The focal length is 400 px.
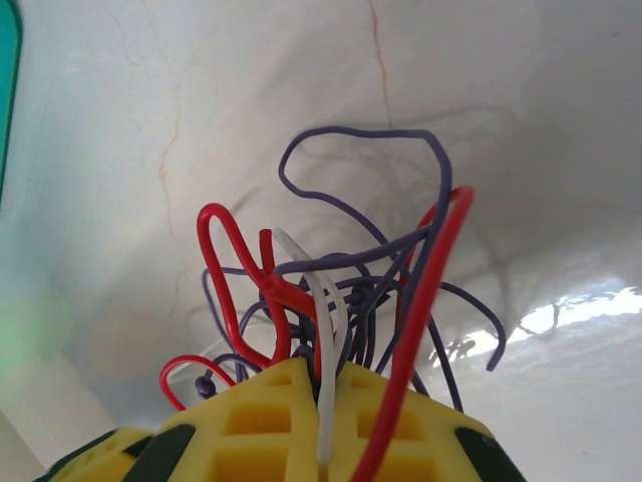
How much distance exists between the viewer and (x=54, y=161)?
0.674ft

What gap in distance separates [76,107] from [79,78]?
0.050 ft

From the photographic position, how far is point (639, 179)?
0.260ft

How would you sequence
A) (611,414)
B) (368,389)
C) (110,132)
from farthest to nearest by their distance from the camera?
(110,132), (611,414), (368,389)

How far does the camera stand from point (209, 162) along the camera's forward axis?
0.144 meters

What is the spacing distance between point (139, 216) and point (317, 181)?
103 mm

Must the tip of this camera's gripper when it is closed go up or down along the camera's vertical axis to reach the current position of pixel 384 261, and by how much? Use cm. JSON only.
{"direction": "up", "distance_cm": 2.7}

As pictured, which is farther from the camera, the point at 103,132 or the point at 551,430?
the point at 103,132

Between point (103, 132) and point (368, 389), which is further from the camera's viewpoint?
point (103, 132)

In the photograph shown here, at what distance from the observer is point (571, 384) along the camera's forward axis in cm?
10.4

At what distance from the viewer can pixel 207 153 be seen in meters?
0.143

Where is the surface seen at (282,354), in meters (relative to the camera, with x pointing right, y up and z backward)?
(-0.009, -0.028, -0.097)

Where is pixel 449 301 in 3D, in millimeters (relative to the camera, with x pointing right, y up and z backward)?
(38, -18, -114)

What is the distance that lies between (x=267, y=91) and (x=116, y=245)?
134 mm

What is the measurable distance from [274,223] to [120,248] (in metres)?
0.110

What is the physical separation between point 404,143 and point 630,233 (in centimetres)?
5.4

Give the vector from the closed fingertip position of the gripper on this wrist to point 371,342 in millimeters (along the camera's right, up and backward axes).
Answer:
(16, 0, -38)

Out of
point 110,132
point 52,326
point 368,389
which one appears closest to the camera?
point 368,389

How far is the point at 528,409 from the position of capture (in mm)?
114

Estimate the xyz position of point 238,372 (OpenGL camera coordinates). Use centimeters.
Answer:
(-3.8, -6.1, -18.4)

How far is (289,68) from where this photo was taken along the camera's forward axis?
0.111 meters

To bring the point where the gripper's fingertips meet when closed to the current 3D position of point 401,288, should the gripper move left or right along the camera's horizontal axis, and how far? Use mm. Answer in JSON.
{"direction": "right", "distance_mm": 23}

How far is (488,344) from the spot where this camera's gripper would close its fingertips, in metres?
0.051

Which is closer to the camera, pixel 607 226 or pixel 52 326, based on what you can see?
pixel 607 226

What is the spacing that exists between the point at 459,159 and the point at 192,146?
96mm

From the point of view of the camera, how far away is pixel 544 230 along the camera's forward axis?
0.304 ft

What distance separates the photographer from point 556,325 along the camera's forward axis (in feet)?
0.328
